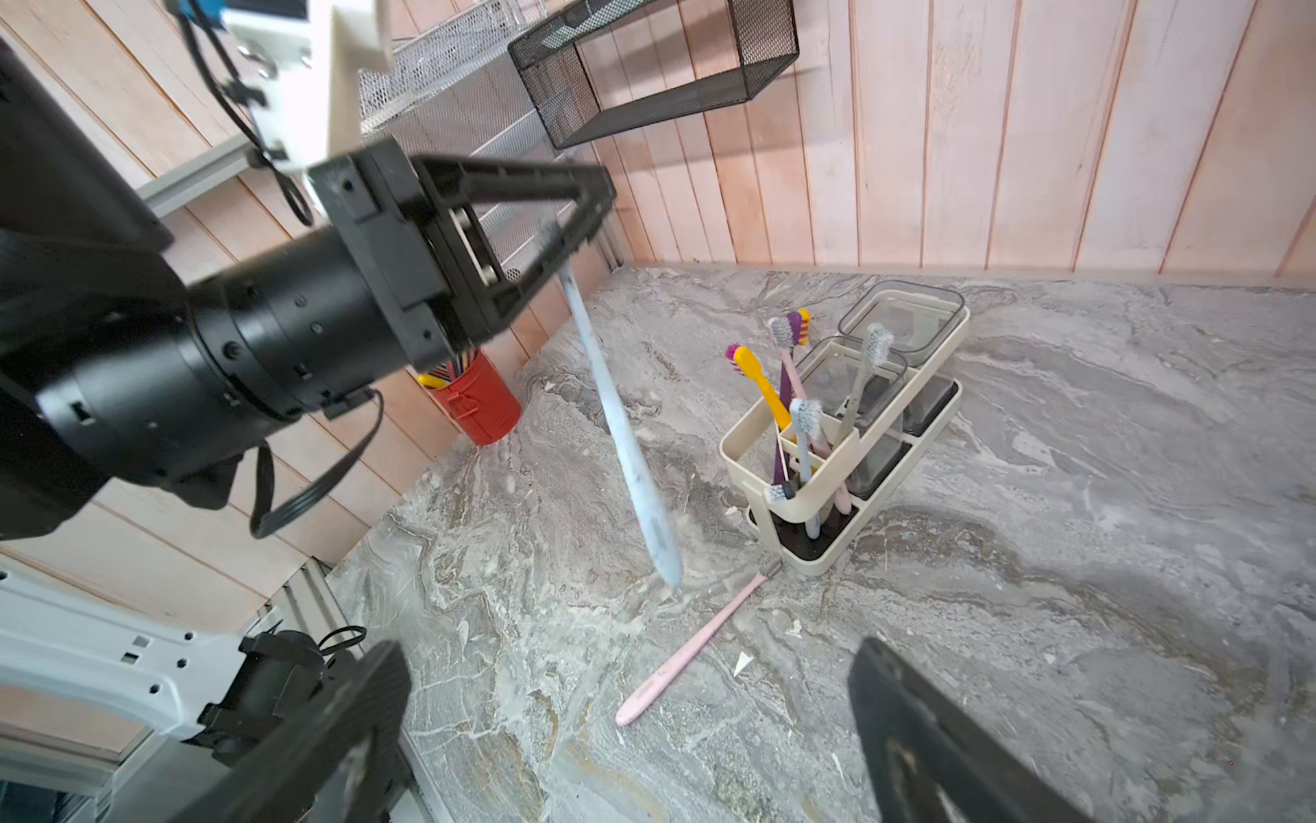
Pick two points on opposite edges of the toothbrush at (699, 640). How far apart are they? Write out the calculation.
True size: about 18.7 cm
Opposite edges: (616, 724), (780, 560)
Size in pixels = sqrt((780 - 616)^2 + (724 - 560)^2) = 232 px
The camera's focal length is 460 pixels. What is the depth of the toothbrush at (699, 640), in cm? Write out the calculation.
Depth = focal length * true size / size in pixels = 460 * 18.7 / 232 = 37.1 cm
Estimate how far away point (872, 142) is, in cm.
56.0
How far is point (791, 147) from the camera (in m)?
0.625
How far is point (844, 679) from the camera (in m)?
0.337
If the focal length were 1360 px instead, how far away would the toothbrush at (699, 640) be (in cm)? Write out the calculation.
Depth = focal length * true size / size in pixels = 1360 * 18.7 / 232 = 109.6 cm
